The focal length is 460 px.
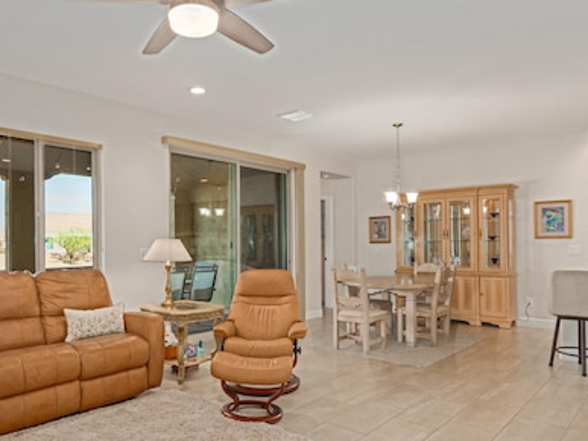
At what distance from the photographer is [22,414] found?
2698 millimetres

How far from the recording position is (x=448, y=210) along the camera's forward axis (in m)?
7.31

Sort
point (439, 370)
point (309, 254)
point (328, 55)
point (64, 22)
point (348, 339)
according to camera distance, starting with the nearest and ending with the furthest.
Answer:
point (64, 22), point (328, 55), point (439, 370), point (348, 339), point (309, 254)

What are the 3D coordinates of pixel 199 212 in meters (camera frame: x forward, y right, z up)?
(5.76, -1.22, 0.10)

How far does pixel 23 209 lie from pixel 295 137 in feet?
12.2

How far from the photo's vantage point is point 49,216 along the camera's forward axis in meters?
4.20

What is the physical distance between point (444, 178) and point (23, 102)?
608cm

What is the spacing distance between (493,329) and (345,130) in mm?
3418

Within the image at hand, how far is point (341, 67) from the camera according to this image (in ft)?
13.2

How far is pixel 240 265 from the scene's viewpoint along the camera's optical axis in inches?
246

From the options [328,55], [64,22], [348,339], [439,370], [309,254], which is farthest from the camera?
[309,254]

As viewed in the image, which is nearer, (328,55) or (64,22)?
(64,22)

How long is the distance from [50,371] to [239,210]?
3691 millimetres

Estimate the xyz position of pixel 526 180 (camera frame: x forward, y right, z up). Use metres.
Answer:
(6.99, 3.25, 0.55)

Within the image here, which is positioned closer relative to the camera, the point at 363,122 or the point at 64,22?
the point at 64,22

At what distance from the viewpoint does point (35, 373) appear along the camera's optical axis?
277 cm

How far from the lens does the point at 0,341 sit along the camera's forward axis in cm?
306

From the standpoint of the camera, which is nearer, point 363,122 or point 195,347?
point 195,347

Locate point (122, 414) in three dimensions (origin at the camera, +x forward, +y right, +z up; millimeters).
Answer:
(3064, -1218, -1372)

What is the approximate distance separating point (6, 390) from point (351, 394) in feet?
8.22

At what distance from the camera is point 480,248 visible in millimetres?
6947

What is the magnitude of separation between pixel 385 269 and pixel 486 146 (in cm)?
252

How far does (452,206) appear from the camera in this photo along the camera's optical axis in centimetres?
730
